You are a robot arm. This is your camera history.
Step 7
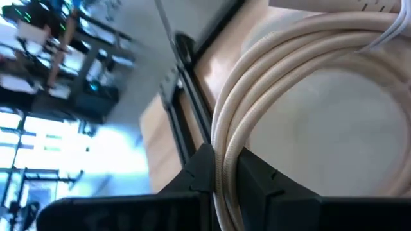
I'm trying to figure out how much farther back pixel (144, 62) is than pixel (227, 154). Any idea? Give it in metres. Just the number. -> 2.66
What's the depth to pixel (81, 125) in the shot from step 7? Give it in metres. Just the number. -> 3.56
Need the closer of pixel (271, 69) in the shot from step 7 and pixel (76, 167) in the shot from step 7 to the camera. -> pixel (271, 69) in the shot from step 7
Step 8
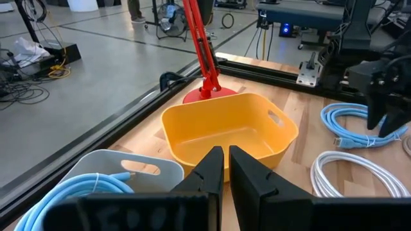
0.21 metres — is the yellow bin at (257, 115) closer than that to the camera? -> no
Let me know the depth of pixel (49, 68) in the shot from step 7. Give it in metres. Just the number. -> 3.00
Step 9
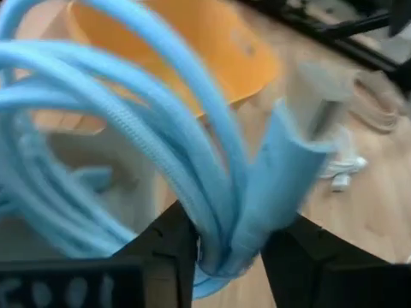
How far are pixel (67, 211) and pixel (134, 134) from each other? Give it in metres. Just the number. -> 0.10
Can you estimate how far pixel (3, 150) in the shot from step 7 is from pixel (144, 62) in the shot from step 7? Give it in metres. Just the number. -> 2.59
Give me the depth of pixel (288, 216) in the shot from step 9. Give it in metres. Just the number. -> 0.07
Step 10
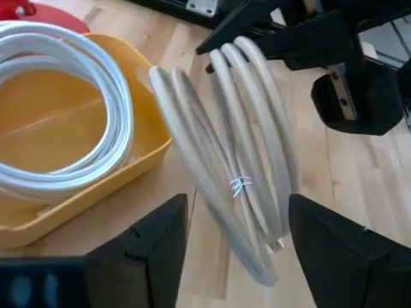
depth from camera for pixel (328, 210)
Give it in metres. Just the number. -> 0.09
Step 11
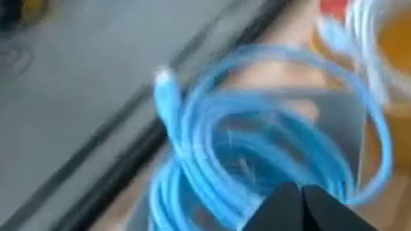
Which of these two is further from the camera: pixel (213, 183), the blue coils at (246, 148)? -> blue coils at (246, 148)
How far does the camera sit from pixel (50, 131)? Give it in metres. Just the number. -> 2.16
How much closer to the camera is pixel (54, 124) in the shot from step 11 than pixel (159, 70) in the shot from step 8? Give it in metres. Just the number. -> 0.69
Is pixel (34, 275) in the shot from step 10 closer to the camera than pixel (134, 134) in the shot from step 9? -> yes
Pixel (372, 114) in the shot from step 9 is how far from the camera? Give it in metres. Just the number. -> 0.49
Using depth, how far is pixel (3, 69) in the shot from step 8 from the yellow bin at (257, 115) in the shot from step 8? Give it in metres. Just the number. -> 3.30
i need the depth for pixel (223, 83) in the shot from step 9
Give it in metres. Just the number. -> 0.40
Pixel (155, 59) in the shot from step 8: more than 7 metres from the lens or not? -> no
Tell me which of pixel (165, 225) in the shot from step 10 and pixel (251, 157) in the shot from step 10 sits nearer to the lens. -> pixel (165, 225) in the shot from step 10
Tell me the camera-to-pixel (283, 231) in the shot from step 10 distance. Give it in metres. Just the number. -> 0.14
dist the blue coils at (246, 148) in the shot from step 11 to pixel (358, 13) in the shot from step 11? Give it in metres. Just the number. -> 0.16
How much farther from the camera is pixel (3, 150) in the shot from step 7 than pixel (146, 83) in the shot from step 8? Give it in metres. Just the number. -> 0.57
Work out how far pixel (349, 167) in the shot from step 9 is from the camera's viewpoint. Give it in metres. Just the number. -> 0.38
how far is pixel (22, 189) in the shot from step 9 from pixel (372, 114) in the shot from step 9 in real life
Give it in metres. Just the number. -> 0.53
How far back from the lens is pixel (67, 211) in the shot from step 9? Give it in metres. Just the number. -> 0.15
